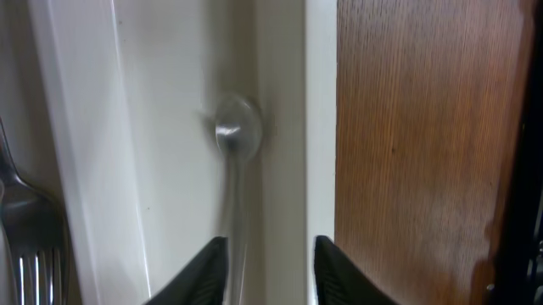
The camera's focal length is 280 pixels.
Between the spoon near (x=238, y=119) and the small fork, the closer to the fingers is the spoon.
